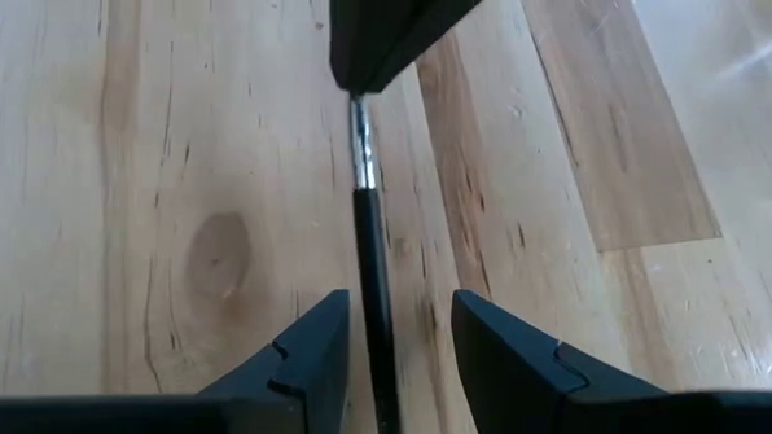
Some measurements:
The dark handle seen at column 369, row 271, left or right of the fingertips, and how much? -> left: 1.0 centimetres
